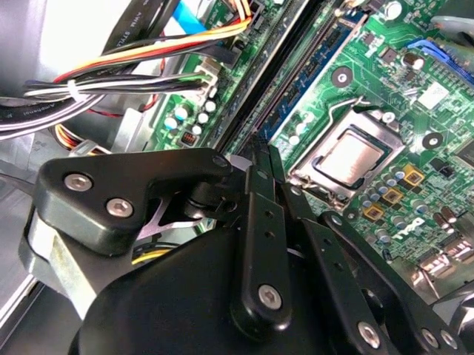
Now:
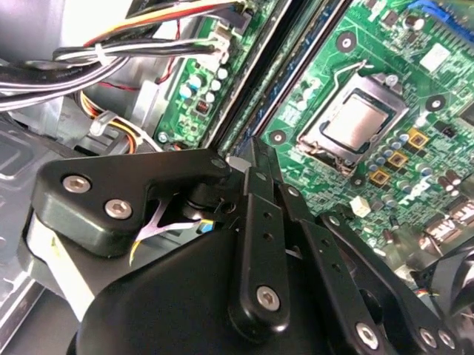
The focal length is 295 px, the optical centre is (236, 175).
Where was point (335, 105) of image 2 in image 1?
[329, 140]
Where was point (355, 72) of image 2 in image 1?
[351, 108]
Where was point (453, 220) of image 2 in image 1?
[448, 256]
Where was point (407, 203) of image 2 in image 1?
[401, 237]
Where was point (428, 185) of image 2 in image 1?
[423, 220]
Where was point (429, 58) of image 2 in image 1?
[427, 96]
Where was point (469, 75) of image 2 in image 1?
[468, 114]
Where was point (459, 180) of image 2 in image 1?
[455, 218]
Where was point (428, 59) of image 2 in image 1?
[426, 97]
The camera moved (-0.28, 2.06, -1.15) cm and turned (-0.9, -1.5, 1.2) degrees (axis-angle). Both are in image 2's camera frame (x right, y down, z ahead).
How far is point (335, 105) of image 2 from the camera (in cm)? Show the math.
In image 1: (329, 140)
Lens distortion: small
Without the rotation = (329, 140) rotated by (0.9, 1.5, -1.2) degrees = (337, 133)
Parallax in y = 133 - 105 = 28 px
Pixels from centre = 133 - 175 = -42 px
Depth = (focal length * move down - pixels from centre * move ahead) / parallax = (295 * 2.06 - (-42) * (-1.15)) / 28 = (607.7 - 48.3) / 28 = 559.4 / 28 = 20.0 cm
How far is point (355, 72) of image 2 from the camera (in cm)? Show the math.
In image 1: (351, 108)
Lens distortion: small
Without the rotation = (351, 108) rotated by (0.9, 1.5, -1.2) degrees = (359, 100)
Parallax in y = 100 - 72 = 28 px
Pixels from centre = 100 - 175 = -75 px
Depth = (focal length * move down - pixels from centre * move ahead) / parallax = (295 * 2.06 - (-75) * (-1.15)) / 28 = (607.7 - 86.25) / 28 = 521.45 / 28 = 18.6 cm
